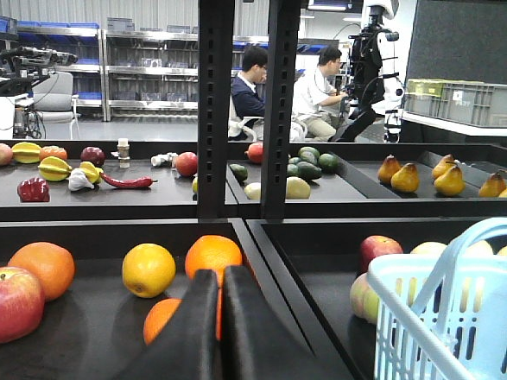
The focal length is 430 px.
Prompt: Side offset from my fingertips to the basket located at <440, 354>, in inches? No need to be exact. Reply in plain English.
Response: Taken left-right from the claw, the basket located at <440, 354> is located 7 in to the right.

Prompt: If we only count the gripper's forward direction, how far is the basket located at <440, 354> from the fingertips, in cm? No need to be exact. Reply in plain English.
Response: Moving straight along its axis, the tool tip reaches the level of the basket located at <440, 354> after 16 cm.

